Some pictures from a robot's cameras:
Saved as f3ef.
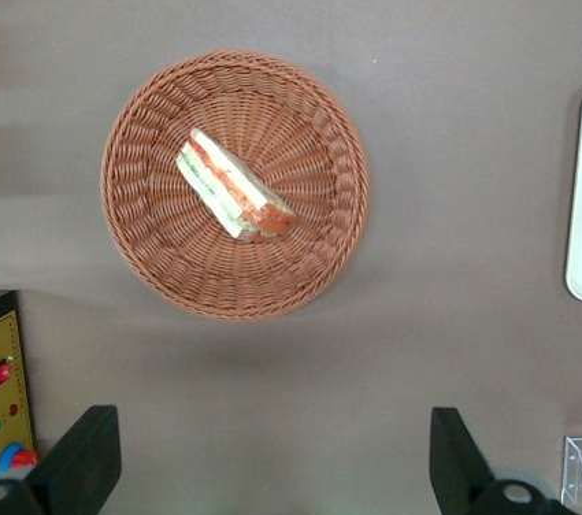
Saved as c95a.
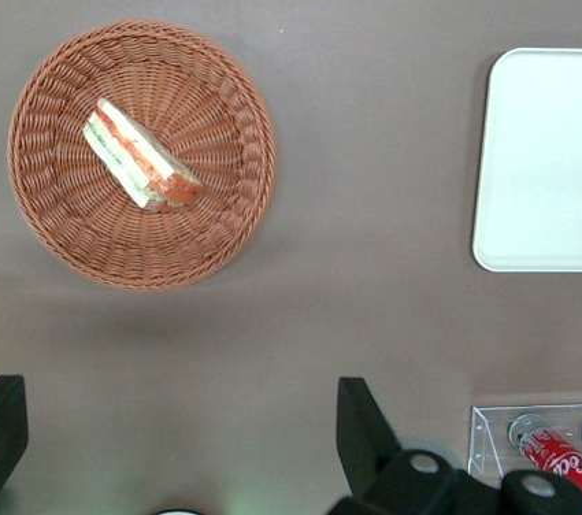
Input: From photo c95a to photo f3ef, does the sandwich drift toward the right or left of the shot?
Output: Right
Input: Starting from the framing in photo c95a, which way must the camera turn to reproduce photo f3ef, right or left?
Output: Left
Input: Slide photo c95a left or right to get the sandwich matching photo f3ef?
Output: Right
